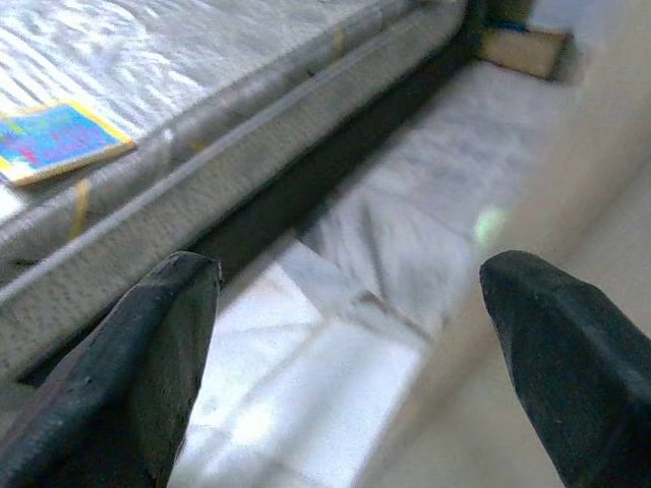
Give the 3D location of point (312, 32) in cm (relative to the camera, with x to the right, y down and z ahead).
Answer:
(-2.5, -41.5, 82.6)

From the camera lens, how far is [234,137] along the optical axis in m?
0.710

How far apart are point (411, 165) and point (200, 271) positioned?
44.54 inches

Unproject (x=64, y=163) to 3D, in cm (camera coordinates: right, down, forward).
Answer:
(-34.3, -10.1, 54.5)

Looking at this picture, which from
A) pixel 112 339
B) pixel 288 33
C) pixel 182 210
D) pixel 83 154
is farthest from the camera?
pixel 288 33

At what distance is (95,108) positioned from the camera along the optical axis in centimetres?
66.4

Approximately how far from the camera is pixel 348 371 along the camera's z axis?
0.812 meters

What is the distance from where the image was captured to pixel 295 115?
812mm

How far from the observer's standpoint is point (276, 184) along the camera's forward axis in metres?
0.876

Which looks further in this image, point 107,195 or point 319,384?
point 319,384

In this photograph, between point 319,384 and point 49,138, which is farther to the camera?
point 319,384

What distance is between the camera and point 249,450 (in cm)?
72.0

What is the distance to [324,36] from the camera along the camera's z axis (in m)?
0.823

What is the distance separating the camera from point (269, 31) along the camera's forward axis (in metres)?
0.828

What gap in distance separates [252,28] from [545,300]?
895 mm

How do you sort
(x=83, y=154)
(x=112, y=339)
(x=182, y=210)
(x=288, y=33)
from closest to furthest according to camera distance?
1. (x=112, y=339)
2. (x=83, y=154)
3. (x=182, y=210)
4. (x=288, y=33)

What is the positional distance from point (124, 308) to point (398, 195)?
1.053 meters

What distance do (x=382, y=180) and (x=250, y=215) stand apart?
425mm

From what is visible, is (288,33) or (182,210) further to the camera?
(288,33)

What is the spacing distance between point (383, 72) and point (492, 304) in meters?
1.013

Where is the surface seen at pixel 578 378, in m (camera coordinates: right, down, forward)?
(0.041, 0.023, 0.067)

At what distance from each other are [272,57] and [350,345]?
577mm

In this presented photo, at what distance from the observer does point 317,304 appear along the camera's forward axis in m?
0.894
